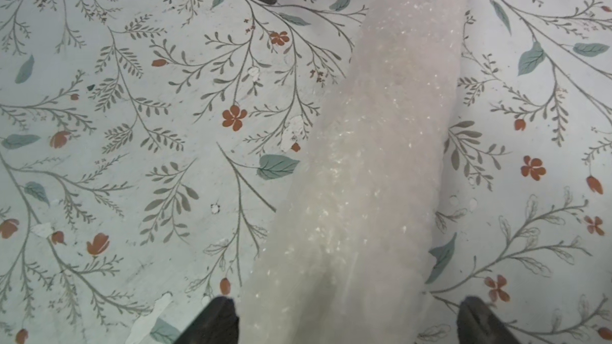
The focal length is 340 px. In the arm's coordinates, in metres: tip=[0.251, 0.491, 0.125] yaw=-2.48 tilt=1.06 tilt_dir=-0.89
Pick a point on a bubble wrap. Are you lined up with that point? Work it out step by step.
Bubble wrap: at (332, 292)
Going straight down, the gripper lands at: (351, 332)
Offset right in the picture ~ -0.008 m
Offset up in the picture ~ 0.013 m
Picture right, in the arm's axes = (cos(yaw), sin(yaw)) = (cos(-2.48), sin(-2.48)) = (-0.789, -0.614)
Picture up, in the arm's axes = (-sin(yaw), cos(yaw)) = (0.614, -0.789)
Move = offset right * picture right + offset up * picture up = -0.008 * (-0.789, -0.614) + 0.013 * (0.614, -0.789) = (0.014, -0.005) m
Target = tip + move = (0.251, 0.491) + (0.014, -0.005) = (0.265, 0.486) m
Distance to move = sqrt(0.014**2 + (-0.005)**2) = 0.015 m
Lined up (within 0.02 m)? 0.015 < 0.02, so yes
